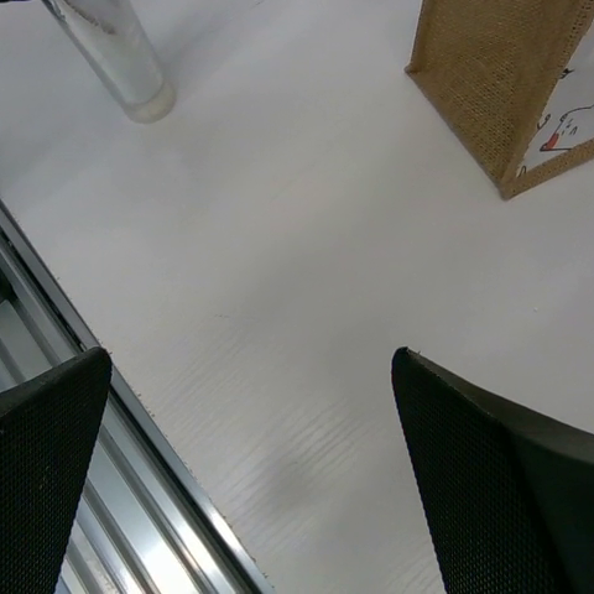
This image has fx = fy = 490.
How distant is the bag at (537, 81) from the gripper fingertips? Round it. Answer: 24 cm.
